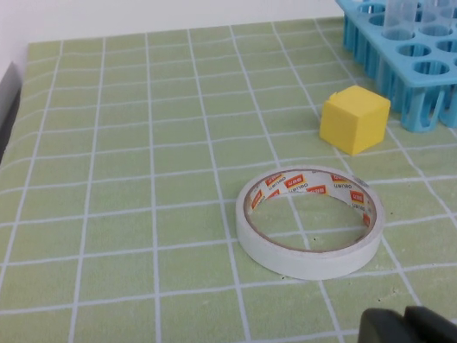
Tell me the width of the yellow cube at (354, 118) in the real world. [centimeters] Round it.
around 5 cm
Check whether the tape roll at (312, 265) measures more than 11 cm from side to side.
no
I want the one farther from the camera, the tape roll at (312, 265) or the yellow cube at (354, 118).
the yellow cube
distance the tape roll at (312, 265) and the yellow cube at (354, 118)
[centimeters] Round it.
around 14 cm
